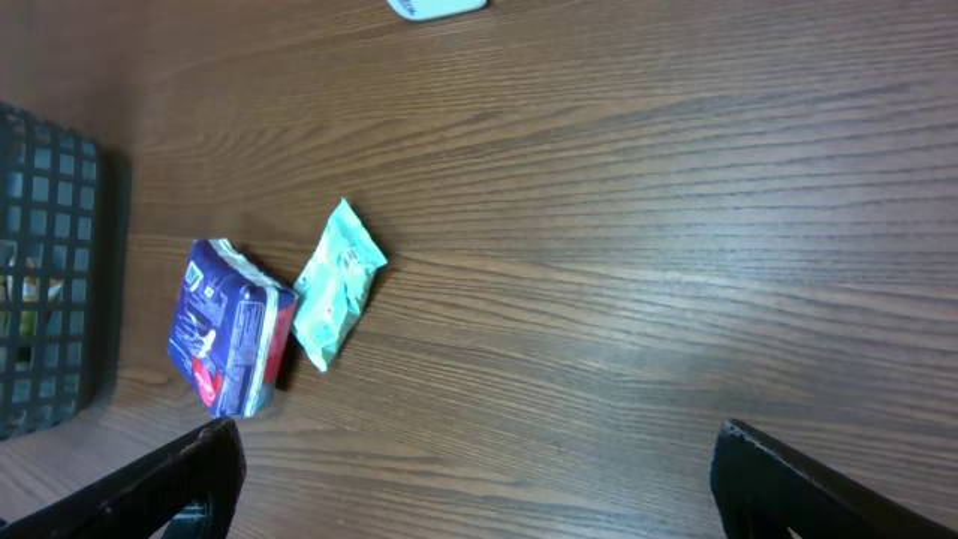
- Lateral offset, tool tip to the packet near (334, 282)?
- Left by 12.3 cm.
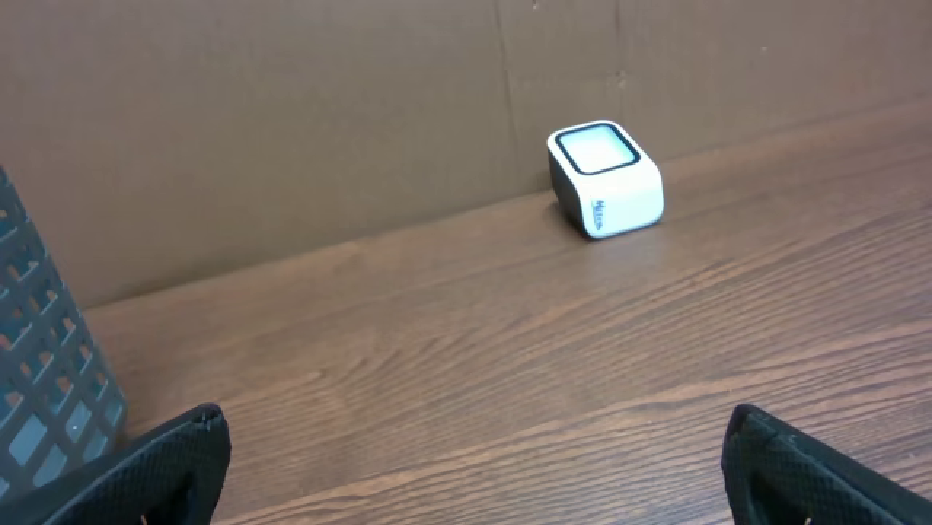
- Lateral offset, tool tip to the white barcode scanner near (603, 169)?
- Right by 14.0 cm.
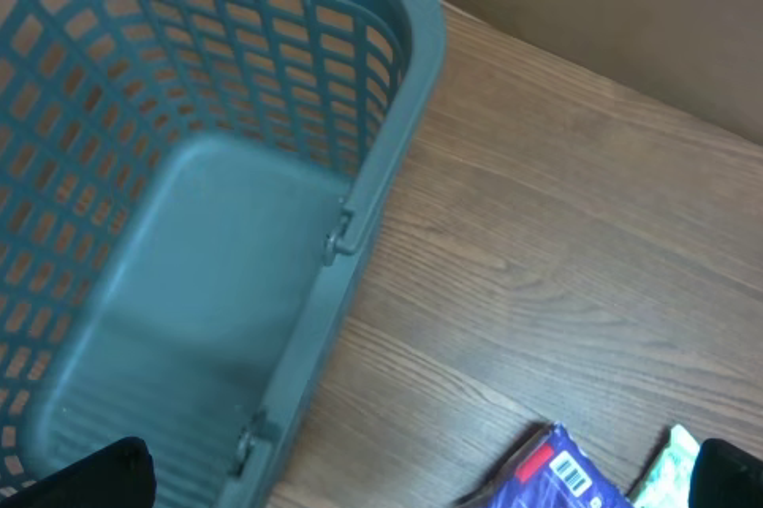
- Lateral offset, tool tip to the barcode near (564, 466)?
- Right by 12.5 cm.
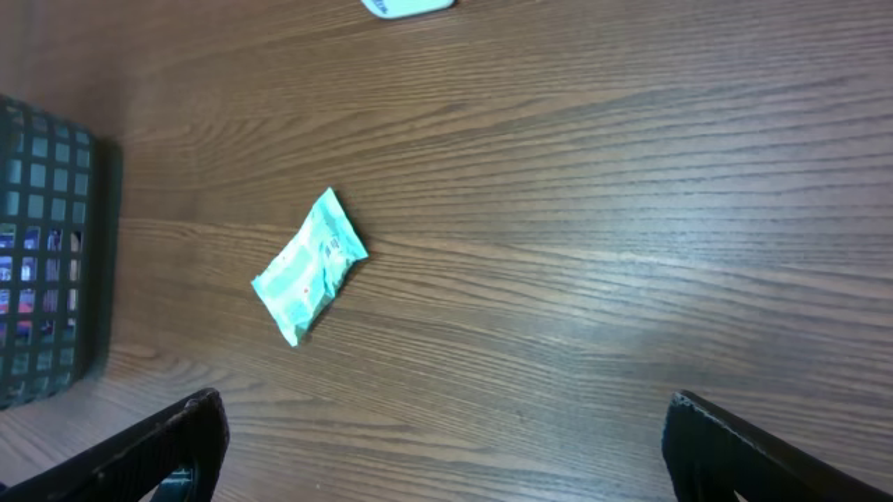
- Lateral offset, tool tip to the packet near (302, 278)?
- Left by 13.4 cm.
